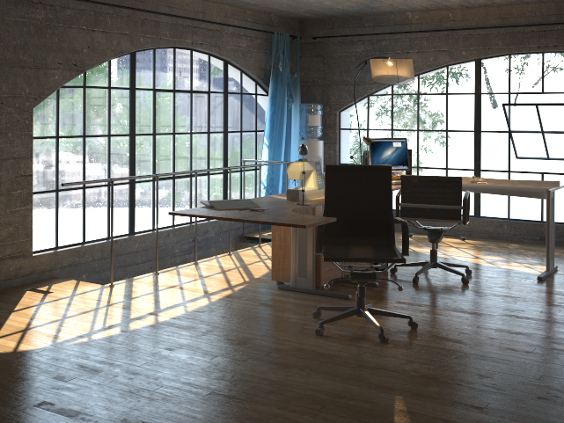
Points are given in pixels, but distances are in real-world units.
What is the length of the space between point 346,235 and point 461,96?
759 inches

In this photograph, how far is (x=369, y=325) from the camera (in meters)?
5.12

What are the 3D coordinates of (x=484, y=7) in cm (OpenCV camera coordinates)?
(220, -222, 842)

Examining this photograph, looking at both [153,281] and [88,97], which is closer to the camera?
[153,281]

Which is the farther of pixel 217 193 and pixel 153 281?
pixel 217 193

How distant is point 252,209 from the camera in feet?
16.1

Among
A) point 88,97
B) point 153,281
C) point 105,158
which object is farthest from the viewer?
point 105,158

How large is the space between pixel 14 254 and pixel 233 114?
34301 millimetres

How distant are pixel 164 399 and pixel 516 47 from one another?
607 cm

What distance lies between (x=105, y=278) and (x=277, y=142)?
9.42 feet

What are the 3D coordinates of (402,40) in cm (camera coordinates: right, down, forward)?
(139, -197, 891)

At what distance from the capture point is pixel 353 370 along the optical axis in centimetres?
425

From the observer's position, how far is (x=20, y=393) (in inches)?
149

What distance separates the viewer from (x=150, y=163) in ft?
118

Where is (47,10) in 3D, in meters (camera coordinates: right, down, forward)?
(-1.88, -1.61, 5.99)

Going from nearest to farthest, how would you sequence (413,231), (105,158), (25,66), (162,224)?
(25,66)
(413,231)
(162,224)
(105,158)

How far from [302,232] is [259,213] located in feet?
3.87

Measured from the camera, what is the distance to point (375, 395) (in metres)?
3.90

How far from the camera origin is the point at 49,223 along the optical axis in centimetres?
2217

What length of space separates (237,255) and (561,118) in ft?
49.0

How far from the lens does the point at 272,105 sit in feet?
29.3

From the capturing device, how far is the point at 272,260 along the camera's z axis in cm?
614

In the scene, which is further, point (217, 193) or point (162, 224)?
point (217, 193)
